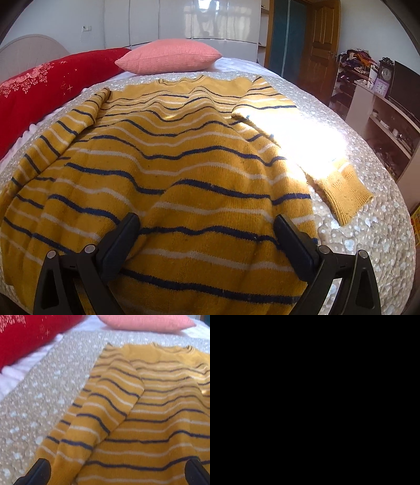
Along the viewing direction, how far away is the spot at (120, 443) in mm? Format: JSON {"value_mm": 201}
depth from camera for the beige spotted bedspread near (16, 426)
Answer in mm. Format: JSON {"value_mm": 237}
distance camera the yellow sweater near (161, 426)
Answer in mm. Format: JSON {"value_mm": 218}
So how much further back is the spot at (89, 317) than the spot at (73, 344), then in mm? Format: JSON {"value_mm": 511}
